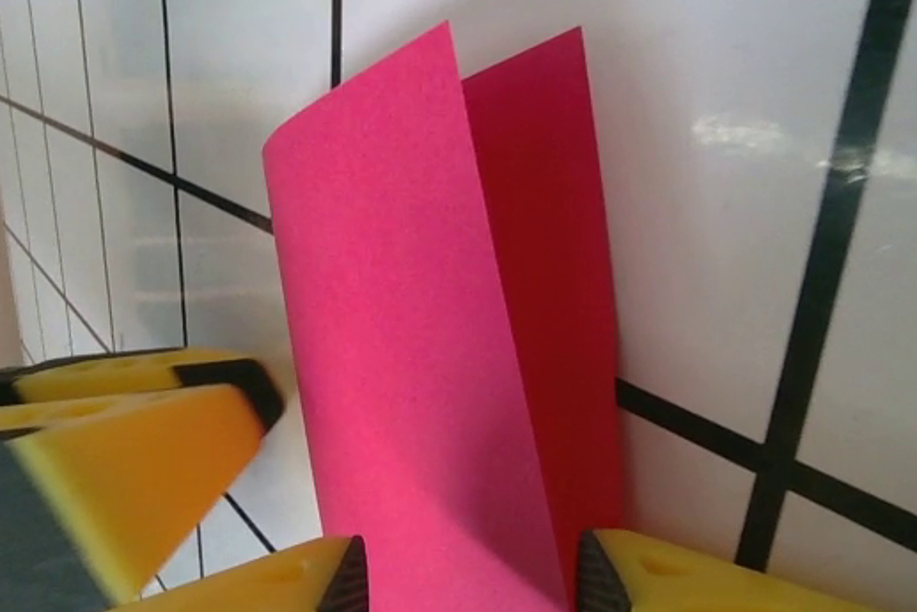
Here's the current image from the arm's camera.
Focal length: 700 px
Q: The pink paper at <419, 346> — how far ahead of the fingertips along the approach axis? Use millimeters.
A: 22 mm
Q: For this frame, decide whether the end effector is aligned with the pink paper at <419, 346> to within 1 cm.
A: no
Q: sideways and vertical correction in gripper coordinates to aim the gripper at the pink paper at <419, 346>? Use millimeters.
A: left: 8 mm, up: 21 mm
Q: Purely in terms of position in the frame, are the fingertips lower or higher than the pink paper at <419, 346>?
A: lower
